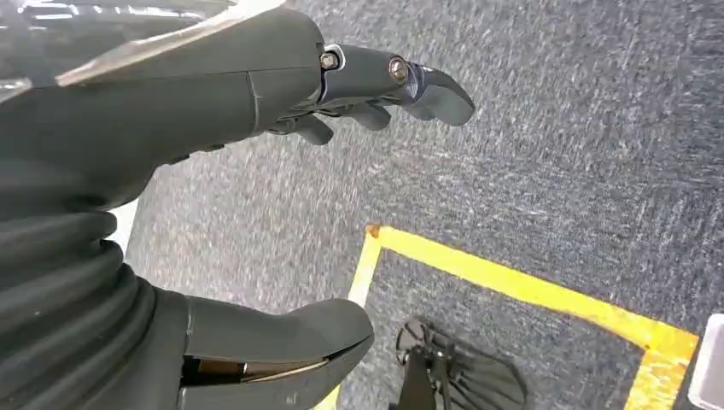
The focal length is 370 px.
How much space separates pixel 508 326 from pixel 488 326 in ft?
0.102

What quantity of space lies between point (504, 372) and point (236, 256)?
2.497ft

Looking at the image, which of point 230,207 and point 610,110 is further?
point 230,207

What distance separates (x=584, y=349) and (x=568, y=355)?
24mm

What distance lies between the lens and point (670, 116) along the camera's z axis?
0.487m

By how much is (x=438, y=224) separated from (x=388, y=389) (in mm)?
330

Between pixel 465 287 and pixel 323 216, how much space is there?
0.368 meters

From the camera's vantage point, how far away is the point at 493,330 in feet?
1.938

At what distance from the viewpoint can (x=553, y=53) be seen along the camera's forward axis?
1.908ft

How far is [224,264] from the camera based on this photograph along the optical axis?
1070mm

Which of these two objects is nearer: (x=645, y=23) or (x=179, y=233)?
(x=645, y=23)

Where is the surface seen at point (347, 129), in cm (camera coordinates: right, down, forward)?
(-4.6, -17.6, 82.8)

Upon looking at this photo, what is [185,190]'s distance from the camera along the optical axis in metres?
1.251

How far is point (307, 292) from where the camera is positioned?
2.804 feet

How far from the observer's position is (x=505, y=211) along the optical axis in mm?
600

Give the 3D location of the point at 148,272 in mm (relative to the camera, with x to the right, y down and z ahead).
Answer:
(-826, 247, 1362)

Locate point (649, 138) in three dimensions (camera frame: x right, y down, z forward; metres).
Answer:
(0.386, -0.094, 0.497)

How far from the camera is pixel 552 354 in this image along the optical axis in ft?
1.762

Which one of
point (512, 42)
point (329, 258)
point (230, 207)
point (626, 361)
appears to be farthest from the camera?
point (230, 207)

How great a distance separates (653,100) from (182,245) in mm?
1282

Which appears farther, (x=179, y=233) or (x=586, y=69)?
(x=179, y=233)

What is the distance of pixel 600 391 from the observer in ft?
1.637

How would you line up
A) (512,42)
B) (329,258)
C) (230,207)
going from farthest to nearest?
(230,207) > (329,258) > (512,42)
